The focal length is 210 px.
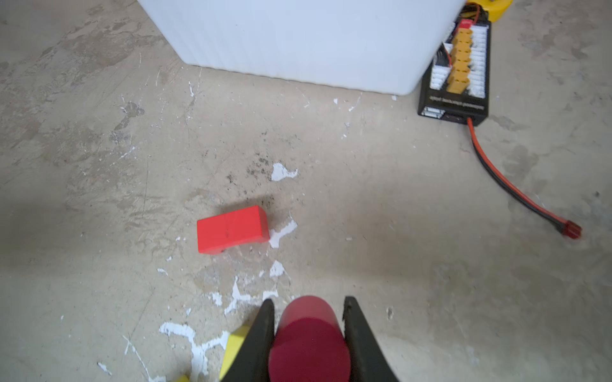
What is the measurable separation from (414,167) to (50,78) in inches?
20.48

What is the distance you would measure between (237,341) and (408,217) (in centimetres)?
18.9

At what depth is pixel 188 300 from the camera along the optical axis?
0.212 meters

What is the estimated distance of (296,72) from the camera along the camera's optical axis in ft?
0.848

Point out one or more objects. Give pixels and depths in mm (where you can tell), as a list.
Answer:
- red-black cable (496,172)
- red slab (231,228): 199 mm
- dark pink cylinder (309,341): 70 mm

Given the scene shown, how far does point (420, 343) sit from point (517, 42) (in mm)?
362

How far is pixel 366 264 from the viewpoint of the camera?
21.0cm

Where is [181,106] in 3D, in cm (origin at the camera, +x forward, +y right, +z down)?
(28.4, -16.4, -10.2)

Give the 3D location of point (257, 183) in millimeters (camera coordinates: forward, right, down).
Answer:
(243, -55, -6)

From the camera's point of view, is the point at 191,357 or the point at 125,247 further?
the point at 125,247

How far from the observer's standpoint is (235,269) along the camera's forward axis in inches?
8.55

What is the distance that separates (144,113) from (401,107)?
330mm

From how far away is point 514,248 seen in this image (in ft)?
0.673

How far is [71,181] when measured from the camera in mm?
262

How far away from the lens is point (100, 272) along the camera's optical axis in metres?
0.226

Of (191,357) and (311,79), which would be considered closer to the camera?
(191,357)

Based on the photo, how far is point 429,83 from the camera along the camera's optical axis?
24.7 cm

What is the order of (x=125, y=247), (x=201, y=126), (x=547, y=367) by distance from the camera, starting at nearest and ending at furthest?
1. (x=547, y=367)
2. (x=125, y=247)
3. (x=201, y=126)
